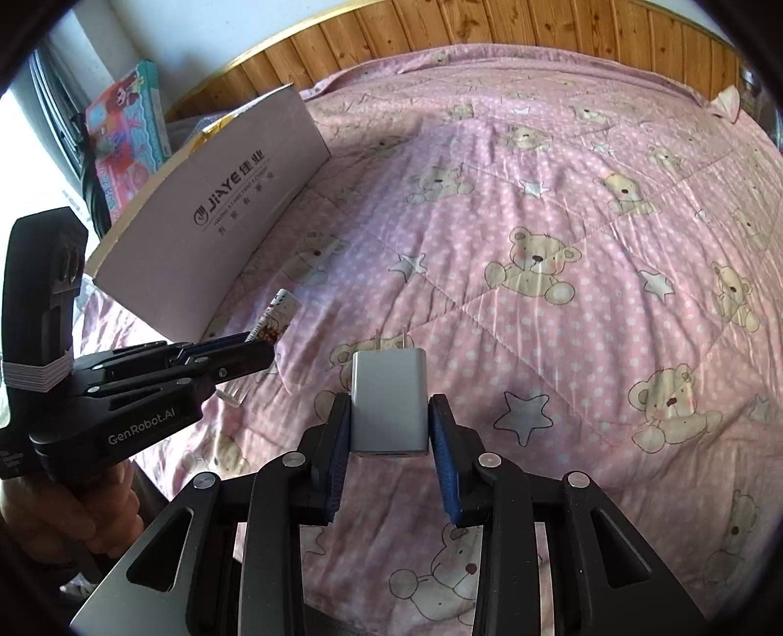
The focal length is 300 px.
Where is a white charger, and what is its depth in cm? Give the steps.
Position in the image: (390, 378)
Opposite edges: (352, 394), (426, 394)
Size in pixels = 426 - 352 = 74 px
Actual size ~ 2.9 cm
Distance from the camera = focal length * actual size / size in pixels = 300 * 2.9 / 74 = 11.8 cm
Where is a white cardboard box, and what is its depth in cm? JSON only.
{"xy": [170, 259], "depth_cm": 20.3}
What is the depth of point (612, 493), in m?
0.096
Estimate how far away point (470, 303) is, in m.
0.180
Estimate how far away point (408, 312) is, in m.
0.189
